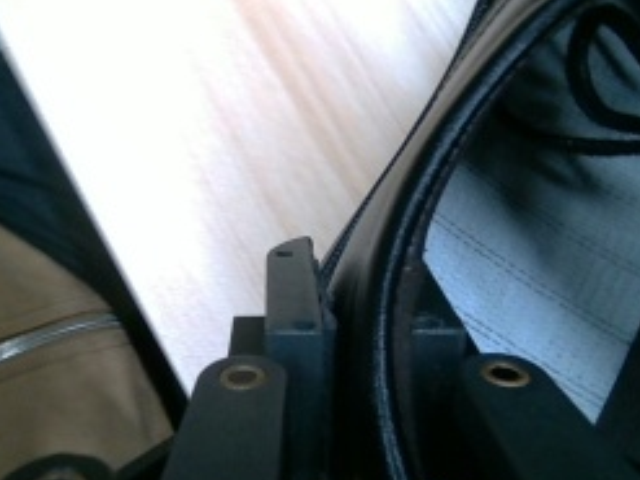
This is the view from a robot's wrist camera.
From the grey insole seen at (548,255) to the spot at pixel (120,169) it is 15.1 centimetres.
In camera coordinates, the spot at pixel (213,71) has a depth of 20.3 centimetres.
Going straight from the spot at pixel (169,45) to the spot at pixel (14,149) covers 12.3 centimetres.
In terms of distance to the camera, between the spot at pixel (413,224) and the grey insole seen at (548,255) the larger belongs to the grey insole seen at (548,255).
Looking through the camera, the spot at pixel (14,149) is about 27.4 centimetres away.
By my estimate, the spot at pixel (511,260) is 18.8 centimetres from the camera.
